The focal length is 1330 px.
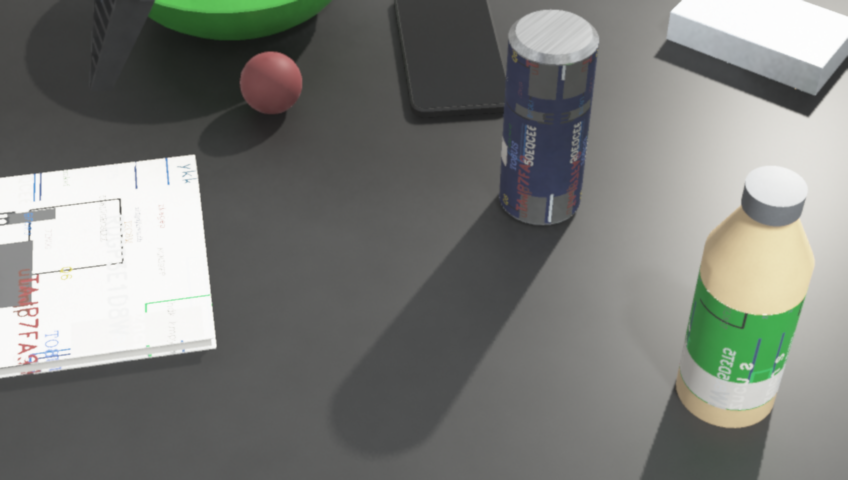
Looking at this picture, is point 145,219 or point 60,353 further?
point 145,219

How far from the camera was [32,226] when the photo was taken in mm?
834

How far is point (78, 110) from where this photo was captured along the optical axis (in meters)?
0.934

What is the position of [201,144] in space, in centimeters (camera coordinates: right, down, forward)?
(-15.2, -6.5, 90.8)

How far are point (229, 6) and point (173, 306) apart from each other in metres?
0.321

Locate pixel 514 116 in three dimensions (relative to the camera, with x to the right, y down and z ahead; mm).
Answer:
(54, -74, 798)

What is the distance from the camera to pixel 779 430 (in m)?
0.733

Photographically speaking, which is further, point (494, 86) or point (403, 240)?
point (494, 86)

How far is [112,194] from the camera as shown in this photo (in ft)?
2.810

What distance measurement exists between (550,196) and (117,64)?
0.451m

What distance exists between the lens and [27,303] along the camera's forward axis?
78.7cm

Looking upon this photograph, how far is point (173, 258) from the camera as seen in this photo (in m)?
0.814

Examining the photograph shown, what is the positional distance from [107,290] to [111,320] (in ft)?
0.083

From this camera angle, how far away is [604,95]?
3.113 ft

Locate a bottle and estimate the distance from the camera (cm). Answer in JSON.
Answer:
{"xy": [747, 303], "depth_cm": 66.7}

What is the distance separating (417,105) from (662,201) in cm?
18.4

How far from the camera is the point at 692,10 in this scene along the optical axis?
98.2 cm

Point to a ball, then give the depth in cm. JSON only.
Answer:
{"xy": [271, 83], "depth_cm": 90.1}
